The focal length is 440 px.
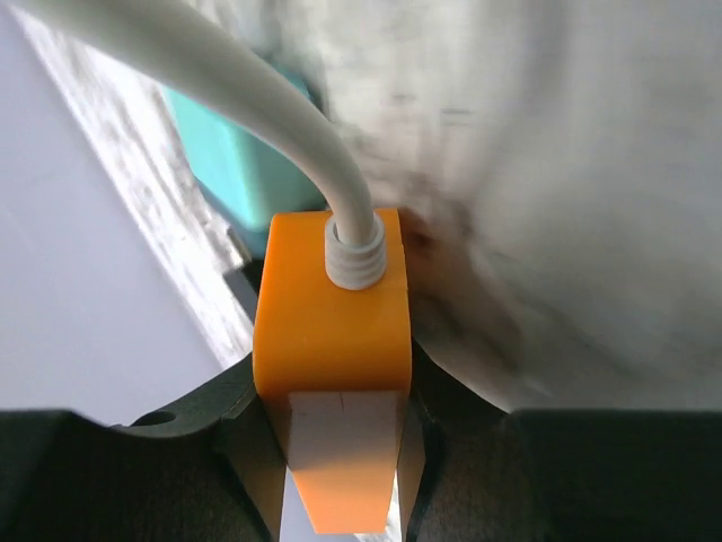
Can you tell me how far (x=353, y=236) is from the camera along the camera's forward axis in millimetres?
85

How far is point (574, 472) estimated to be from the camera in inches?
1.23

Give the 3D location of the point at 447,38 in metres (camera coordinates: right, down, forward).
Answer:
(0.014, -0.041, 0.077)

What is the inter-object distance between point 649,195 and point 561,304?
0.030 metres

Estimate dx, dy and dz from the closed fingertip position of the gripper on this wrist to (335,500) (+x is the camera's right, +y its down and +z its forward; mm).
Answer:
(-3, 59, 3)

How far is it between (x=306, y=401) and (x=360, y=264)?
30 millimetres

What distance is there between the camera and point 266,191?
121 mm

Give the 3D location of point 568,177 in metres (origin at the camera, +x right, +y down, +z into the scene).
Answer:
(0.034, -0.016, 0.074)

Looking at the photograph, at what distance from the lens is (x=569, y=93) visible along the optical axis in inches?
2.60

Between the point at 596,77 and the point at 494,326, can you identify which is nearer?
the point at 596,77

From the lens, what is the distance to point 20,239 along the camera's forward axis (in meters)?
0.478

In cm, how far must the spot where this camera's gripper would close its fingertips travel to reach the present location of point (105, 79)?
24.4

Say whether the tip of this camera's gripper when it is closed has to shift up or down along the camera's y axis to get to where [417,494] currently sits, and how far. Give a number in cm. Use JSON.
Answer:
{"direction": "down", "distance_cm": 1.8}

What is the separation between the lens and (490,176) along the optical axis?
8.6cm

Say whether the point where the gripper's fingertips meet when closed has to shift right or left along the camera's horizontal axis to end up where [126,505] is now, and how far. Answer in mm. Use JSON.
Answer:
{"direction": "left", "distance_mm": 18}

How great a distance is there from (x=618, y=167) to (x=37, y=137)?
56.3cm

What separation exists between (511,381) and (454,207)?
0.051m

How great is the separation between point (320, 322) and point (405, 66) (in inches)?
2.11

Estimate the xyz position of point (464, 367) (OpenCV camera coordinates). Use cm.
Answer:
(3.0, 2.7, 13.2)

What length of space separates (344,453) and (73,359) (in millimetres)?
575

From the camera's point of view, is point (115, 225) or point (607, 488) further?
point (115, 225)

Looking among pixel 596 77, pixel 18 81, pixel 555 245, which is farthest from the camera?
pixel 18 81

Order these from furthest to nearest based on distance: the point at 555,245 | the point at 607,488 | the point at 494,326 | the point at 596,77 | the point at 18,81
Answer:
the point at 18,81, the point at 494,326, the point at 555,245, the point at 596,77, the point at 607,488

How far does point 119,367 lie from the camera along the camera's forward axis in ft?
1.962

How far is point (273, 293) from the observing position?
0.306ft

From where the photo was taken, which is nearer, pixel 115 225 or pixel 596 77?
pixel 596 77

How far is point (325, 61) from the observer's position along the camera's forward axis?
0.344ft
